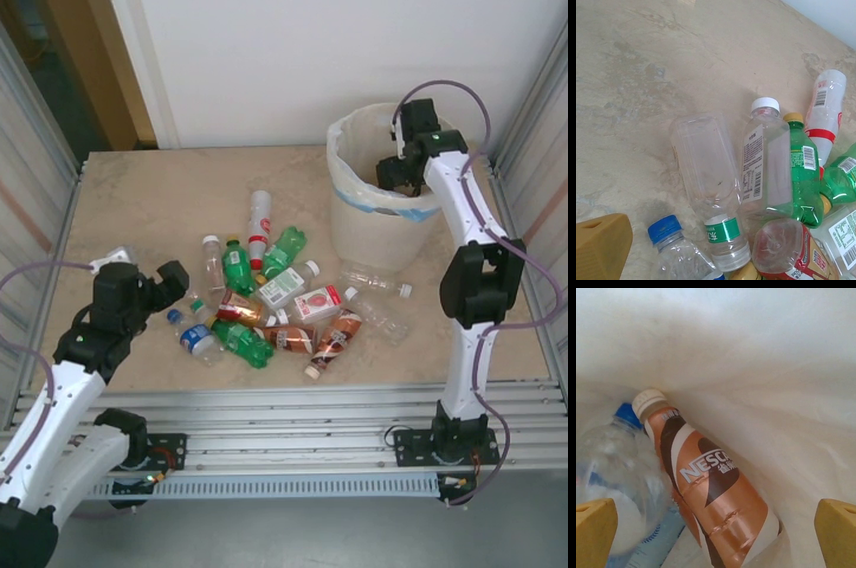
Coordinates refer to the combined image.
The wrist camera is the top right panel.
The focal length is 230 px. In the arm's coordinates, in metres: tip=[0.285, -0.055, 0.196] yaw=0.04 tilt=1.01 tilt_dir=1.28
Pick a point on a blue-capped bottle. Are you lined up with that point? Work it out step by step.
Blue-capped bottle: pixel (672, 248)
Going straight down, the gripper lands at: (668, 239)
Offset right in the picture ≈ 0.005 m
Offset up in the picture ≈ -0.007 m
Picture right, in the arm's axes = (cos(yaw), sin(yaw)) = (cos(0.04), sin(0.04)) = (0.999, 0.040)
Picture up, in the arm's axes = (-sin(yaw), cos(yaw)) = (-0.040, 0.999)
Move = offset right · picture right + offset up · picture up = 0.005 · (0.999, 0.040) + (-0.007) · (-0.040, 0.999) = (0.005, -0.007) m
Goal = tip + move = (0.285, -0.055) + (0.005, -0.007) = (0.290, -0.062) m
Distance to move = √(0.005² + (-0.007)²) = 0.009 m
Lined up (within 0.02 m)? 0.009 < 0.02, so yes
